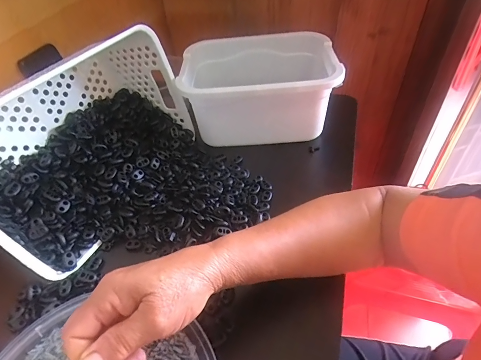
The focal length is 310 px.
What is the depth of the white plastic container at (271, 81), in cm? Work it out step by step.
Edge pixels: (175, 85), (346, 71)
True size ~ 30.7 cm
Size in pixels = sqrt((346 - 175)**2 + (85 - 71)**2) = 172 px
Depth = focal length * true size / size in pixels = 310 * 30.7 / 172 = 55.3 cm
